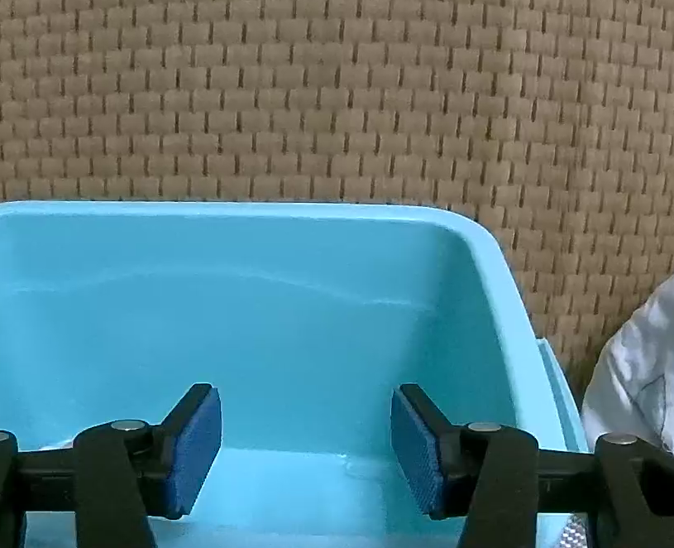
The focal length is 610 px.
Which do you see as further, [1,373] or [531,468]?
[1,373]

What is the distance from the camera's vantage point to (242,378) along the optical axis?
12.31 inches

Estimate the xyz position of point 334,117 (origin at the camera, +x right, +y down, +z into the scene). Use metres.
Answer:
(-0.001, -0.083, 0.319)

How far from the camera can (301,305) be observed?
0.956ft

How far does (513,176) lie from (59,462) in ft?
0.954

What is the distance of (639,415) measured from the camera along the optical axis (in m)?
0.271

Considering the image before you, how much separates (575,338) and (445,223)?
0.137 metres

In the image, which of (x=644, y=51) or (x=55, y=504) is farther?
(x=644, y=51)

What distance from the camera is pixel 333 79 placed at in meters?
0.311

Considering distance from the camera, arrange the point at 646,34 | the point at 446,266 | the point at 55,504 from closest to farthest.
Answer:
the point at 55,504 < the point at 446,266 < the point at 646,34

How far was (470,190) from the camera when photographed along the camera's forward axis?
33.2 cm

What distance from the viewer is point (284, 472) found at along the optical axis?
326 millimetres

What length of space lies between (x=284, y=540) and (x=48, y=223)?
0.681ft

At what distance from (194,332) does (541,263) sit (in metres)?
0.194

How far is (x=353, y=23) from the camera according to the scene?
300 mm

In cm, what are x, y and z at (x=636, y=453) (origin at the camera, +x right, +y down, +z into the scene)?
(4.8, 2.8, 8.7)

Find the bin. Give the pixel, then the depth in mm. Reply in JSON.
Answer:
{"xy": [170, 325], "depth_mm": 299}

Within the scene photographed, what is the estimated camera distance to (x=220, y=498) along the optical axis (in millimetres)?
311
